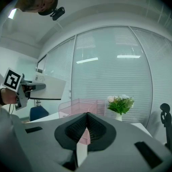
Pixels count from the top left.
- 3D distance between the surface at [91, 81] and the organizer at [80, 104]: 30.0 cm
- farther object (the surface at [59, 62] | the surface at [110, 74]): the surface at [59, 62]
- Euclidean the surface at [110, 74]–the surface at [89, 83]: 27.0 cm
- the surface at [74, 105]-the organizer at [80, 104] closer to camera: the surface at [74, 105]
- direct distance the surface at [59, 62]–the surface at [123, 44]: 116.1 cm
